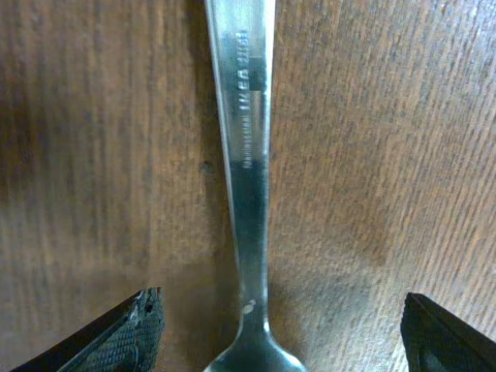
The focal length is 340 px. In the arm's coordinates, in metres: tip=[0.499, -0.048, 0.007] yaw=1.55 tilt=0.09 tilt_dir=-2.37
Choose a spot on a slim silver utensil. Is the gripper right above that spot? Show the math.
Slim silver utensil: pixel (242, 20)
Going straight down, the gripper lands at: (281, 282)
Gap right in the image ≈ -0.010 m
Gap up in the image ≈ 0.075 m
Image right, in the arm's axes = (cos(yaw), sin(yaw)) = (cos(1.55), sin(1.55)) = (0.021, 1.000)
Image up, in the arm's axes = (-sin(yaw), cos(yaw)) = (-1.000, 0.021)
Move = gap right × image right + gap up × image up = -0.010 × (0.021, 1.000) + 0.075 × (-1.000, 0.021) = (-0.075, -0.008) m
New position = tip + move = (0.499, -0.048) + (-0.075, -0.008) = (0.424, -0.056) m
Distance to move = √((-0.075)² + (-0.008)²) = 0.075 m
Lined up (within 0.02 m)? 0.075 ≥ 0.02, so no
